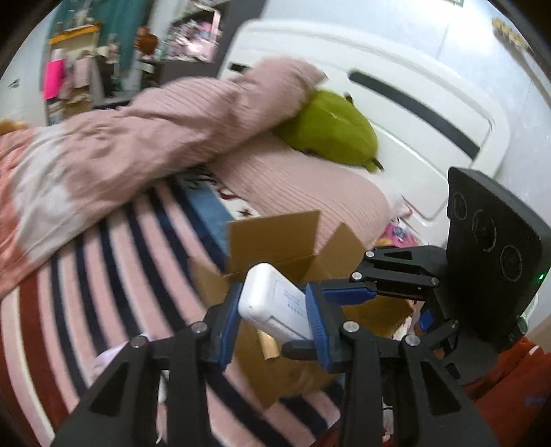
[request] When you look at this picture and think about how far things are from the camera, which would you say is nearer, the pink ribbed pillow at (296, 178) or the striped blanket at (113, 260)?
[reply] The striped blanket.
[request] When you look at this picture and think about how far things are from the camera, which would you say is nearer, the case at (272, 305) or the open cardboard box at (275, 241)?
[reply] The case.
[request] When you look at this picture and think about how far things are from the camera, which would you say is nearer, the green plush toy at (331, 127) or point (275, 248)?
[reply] Point (275, 248).
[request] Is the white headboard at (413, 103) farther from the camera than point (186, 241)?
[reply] Yes.
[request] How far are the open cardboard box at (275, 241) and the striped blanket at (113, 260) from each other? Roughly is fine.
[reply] 31 cm.
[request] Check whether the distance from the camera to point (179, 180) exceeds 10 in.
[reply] Yes.
